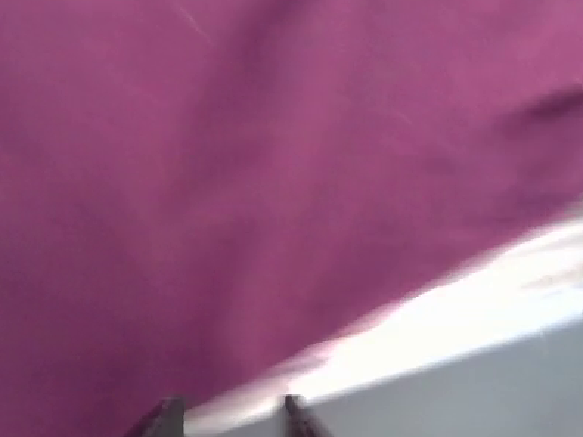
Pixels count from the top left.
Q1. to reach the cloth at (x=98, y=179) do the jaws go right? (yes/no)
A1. No

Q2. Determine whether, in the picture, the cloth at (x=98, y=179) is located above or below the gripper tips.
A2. Above

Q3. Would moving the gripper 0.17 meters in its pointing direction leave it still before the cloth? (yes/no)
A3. No

